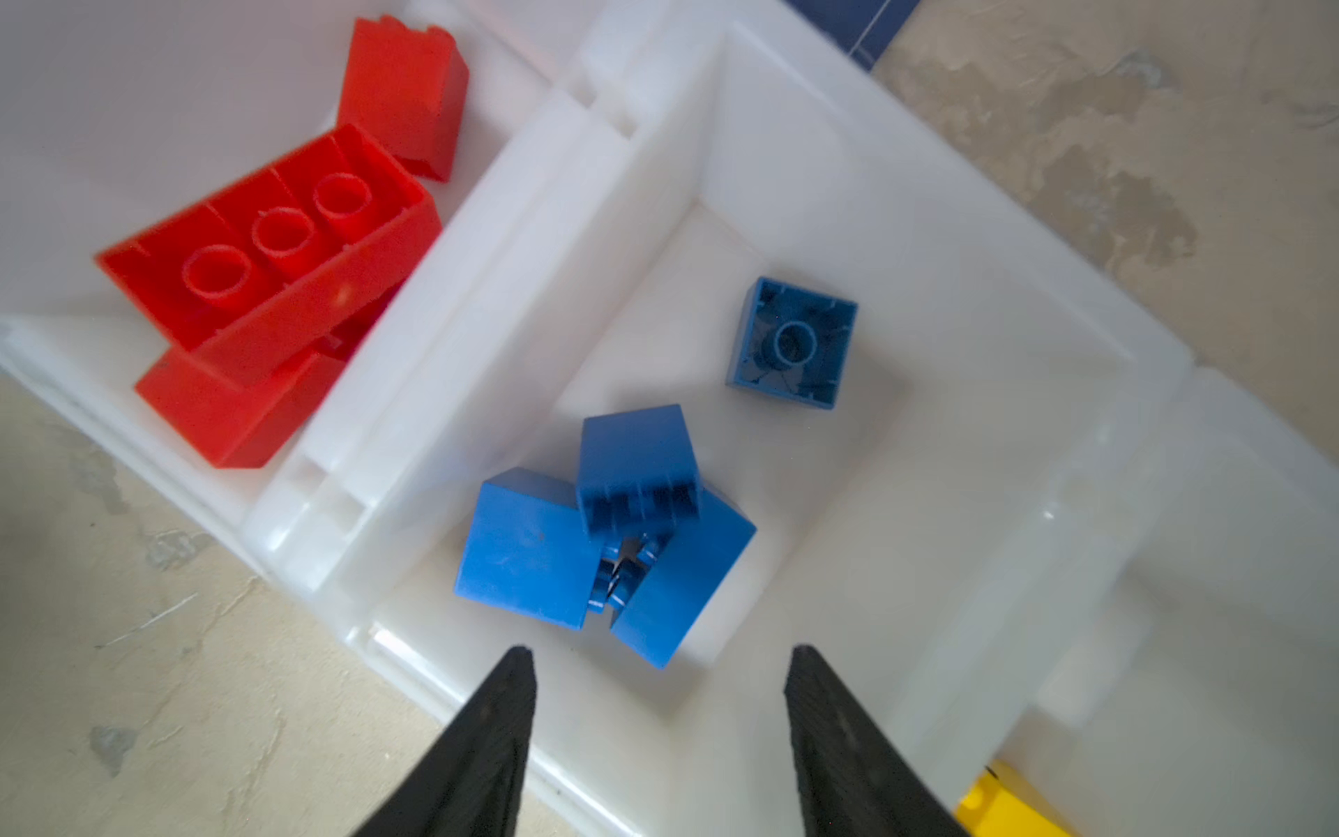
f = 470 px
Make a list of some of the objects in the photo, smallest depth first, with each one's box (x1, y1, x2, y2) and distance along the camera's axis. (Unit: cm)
1. white plastic bin: [0, 0, 1192, 834], 10.6 cm
2. red toy brick: [96, 126, 441, 388], 10.9 cm
3. blue toy brick: [577, 405, 702, 538], 12.5 cm
4. red toy brick: [135, 288, 398, 468], 12.7 cm
5. blue toy brick: [455, 468, 603, 630], 13.5 cm
6. blue toy brick: [610, 490, 756, 668], 13.7 cm
7. red toy brick: [338, 16, 469, 182], 15.3 cm
8. blue toy brick: [727, 277, 858, 409], 15.5 cm

